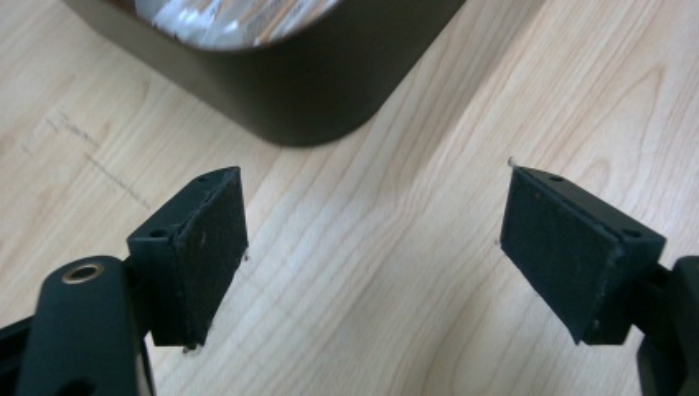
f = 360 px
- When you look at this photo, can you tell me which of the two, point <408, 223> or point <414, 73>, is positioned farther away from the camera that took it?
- Point <414, 73>
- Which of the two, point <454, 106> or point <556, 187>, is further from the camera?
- Point <454, 106>
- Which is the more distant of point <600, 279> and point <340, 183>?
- Point <340, 183>
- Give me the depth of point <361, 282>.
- Approx. 13.8 cm
